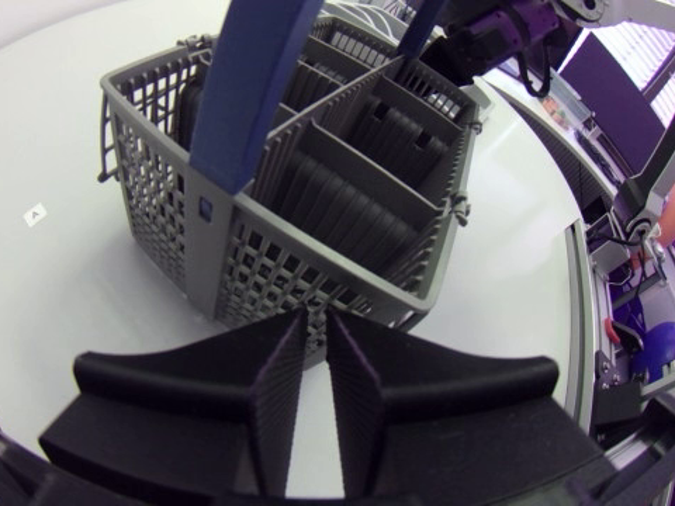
Pixel (483, 280) nearer to the lens than pixel (58, 236)? (Y/N)

N

How far apart are pixel (296, 293) and pixel (134, 231) in real space, point to point in metres? Just the number.

0.121

how far apart pixel (509, 231) and pixel (516, 134)
Use metres. Just the number.

0.407

Between pixel (58, 236) and pixel (483, 280), how far is it in metres? Just the number.

0.368

